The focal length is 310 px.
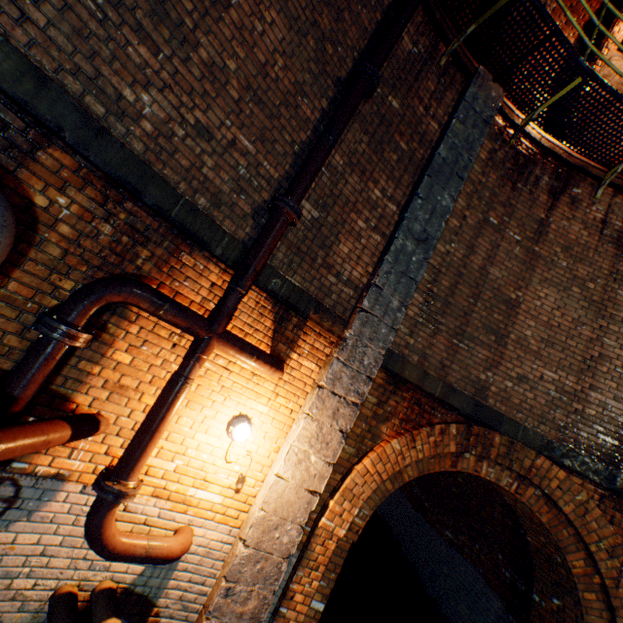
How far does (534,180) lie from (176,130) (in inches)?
234

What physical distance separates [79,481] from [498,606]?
310 inches

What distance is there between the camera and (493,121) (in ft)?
17.9

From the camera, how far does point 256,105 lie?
3346 mm

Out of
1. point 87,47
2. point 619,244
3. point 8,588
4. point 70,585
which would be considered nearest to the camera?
point 87,47

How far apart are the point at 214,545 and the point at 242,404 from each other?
5.22 feet

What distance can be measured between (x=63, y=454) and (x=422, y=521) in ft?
34.6

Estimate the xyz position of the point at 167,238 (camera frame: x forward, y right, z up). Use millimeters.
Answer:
(2984, -1376, 704)

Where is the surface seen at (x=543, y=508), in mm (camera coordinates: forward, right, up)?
(4445, 3313, -2813)

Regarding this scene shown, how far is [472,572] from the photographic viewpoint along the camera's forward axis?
7.07m

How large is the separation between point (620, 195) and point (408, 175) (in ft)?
14.1

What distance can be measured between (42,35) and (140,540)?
4035 mm

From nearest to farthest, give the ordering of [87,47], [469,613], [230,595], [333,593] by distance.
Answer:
1. [87,47]
2. [230,595]
3. [469,613]
4. [333,593]

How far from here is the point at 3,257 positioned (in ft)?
6.63

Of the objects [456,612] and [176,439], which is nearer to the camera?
[176,439]

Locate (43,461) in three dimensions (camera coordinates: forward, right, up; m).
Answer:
(2.63, -2.26, -1.27)

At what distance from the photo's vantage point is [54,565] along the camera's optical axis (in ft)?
9.09

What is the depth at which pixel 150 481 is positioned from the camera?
3160 millimetres

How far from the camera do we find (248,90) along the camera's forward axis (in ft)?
10.7

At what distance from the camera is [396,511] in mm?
11703

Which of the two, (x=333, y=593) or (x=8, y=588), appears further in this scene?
(x=333, y=593)

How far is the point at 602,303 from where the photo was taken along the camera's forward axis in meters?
5.18

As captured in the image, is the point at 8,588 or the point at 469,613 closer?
the point at 8,588
